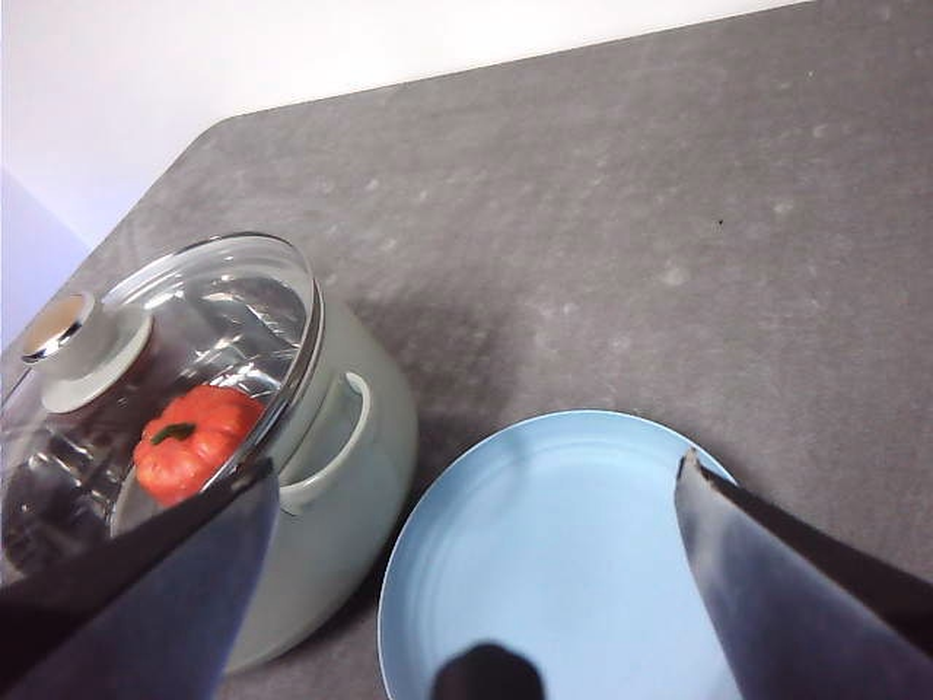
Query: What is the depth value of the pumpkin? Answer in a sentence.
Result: From the lens, the pumpkin is about 37.4 cm away.
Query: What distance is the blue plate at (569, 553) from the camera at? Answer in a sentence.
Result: The camera sees the blue plate at a depth of 35.6 cm.
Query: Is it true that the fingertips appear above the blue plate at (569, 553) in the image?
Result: Yes.
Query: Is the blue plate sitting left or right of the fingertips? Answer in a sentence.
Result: With the gripper as reference, the blue plate sits to the right.
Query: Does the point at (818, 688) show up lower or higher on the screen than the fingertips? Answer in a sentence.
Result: In the frame, the point at (818, 688) appears lower than the fingertips.
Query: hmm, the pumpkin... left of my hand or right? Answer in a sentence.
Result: The side of the gripper that the pumpkin is on is the left.
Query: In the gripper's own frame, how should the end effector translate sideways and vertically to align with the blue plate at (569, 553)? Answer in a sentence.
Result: The alignment correction needed for the blue plate at (569, 553) in the end effector's frame is 5.0 cm to the right and 16.0 cm down.
